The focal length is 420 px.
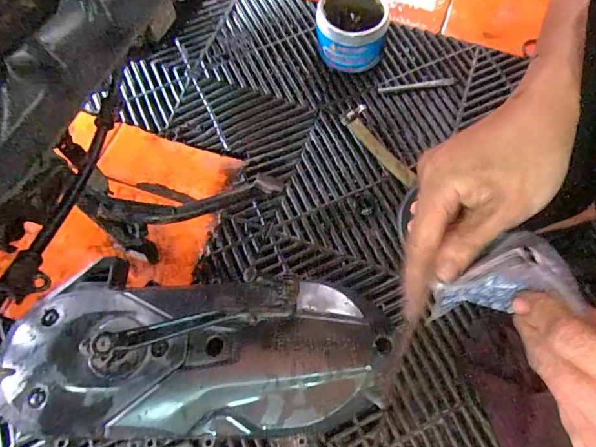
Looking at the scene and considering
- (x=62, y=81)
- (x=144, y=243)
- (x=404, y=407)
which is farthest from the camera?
(x=144, y=243)

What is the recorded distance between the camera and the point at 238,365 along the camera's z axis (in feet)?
1.364

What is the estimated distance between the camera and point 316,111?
60.9cm

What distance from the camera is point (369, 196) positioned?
0.555 meters

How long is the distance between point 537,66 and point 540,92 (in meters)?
0.033

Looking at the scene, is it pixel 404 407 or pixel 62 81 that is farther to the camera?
pixel 404 407

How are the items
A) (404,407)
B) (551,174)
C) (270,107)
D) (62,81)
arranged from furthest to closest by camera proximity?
(270,107)
(404,407)
(62,81)
(551,174)

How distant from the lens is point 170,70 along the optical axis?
25.16 inches

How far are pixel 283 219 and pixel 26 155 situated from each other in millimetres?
283

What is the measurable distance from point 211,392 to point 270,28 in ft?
1.775

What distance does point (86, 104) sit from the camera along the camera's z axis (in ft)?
1.220

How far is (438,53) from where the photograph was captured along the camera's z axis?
24.77 inches

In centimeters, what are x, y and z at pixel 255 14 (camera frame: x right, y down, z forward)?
(-6.9, -34.2, 68.0)

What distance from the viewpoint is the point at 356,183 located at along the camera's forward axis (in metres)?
0.567

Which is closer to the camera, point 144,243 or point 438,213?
point 438,213

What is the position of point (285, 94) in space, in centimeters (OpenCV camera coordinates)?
(-1.7, -19.2, 61.9)

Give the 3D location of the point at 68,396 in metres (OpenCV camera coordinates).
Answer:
(-0.218, 0.165, 0.428)

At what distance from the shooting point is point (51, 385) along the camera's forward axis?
0.430 metres

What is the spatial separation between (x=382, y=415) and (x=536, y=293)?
0.296 meters

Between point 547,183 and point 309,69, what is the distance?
47.4 cm

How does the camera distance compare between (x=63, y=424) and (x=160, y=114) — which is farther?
(x=160, y=114)

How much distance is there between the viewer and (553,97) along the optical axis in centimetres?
23.6

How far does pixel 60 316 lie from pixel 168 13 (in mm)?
326
